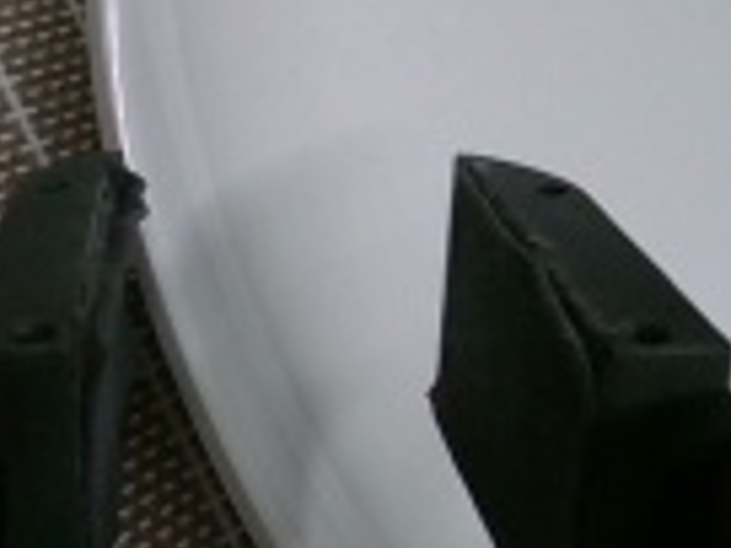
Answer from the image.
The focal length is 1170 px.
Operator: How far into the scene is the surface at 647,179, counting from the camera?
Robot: About 7.3 inches
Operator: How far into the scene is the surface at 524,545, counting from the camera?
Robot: About 3.3 inches
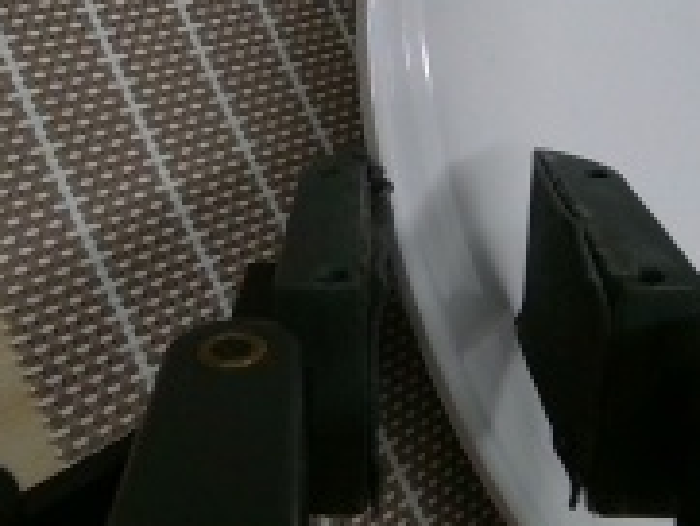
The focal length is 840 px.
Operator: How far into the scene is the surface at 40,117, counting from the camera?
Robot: About 4.2 inches
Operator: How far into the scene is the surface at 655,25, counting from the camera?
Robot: About 6.3 inches
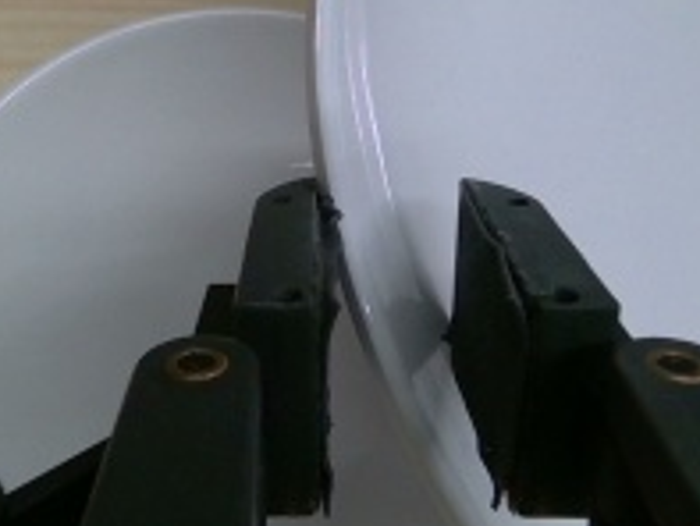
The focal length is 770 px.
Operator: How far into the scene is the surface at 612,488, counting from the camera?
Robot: About 3.0 inches
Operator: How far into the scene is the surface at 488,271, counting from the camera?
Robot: About 3.5 inches
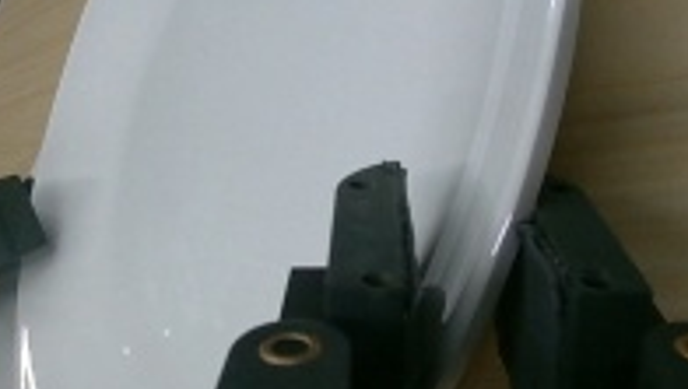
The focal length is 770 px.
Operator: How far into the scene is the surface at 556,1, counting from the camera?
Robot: About 3.2 inches
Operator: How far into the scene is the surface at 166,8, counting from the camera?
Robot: About 9.1 inches
